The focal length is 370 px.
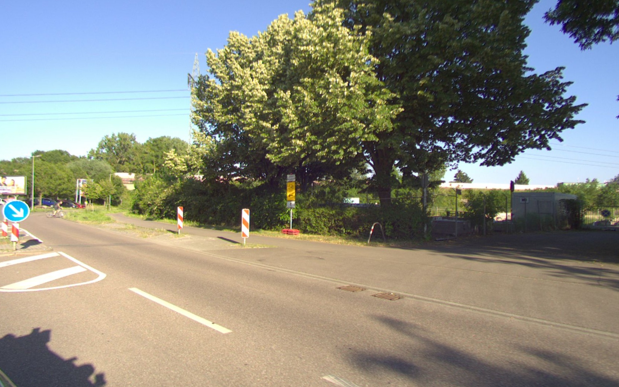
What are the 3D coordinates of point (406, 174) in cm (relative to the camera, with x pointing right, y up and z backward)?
(438, 83, -1706)

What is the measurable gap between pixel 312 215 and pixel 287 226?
6.71 ft

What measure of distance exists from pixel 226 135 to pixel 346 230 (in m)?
10.5

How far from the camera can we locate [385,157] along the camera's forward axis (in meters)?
17.5

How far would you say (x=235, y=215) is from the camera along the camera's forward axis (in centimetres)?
2282

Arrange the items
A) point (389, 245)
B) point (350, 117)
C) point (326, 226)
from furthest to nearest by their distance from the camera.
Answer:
point (326, 226) > point (389, 245) > point (350, 117)

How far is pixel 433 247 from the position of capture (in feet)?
43.5

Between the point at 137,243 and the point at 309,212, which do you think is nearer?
the point at 137,243

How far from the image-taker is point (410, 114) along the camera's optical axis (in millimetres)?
15051

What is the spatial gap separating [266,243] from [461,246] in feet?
22.9

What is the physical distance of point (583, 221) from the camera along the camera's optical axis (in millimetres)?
30589

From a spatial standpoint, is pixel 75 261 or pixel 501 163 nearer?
pixel 75 261

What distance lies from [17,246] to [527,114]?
64.1 feet

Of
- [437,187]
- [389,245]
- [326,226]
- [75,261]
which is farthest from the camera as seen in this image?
[326,226]

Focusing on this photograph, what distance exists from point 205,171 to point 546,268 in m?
18.0

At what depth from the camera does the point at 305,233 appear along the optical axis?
60.3ft

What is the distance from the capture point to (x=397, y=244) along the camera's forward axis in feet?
45.9

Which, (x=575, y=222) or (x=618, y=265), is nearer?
(x=618, y=265)

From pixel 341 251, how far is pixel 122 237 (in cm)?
1048

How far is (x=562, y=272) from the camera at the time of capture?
8.44m

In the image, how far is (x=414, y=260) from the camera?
10139 millimetres

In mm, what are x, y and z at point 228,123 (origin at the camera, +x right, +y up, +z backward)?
(-5609, 4648, -25217)

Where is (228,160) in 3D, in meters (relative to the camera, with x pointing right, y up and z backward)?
(-4.98, 1.98, -22.34)
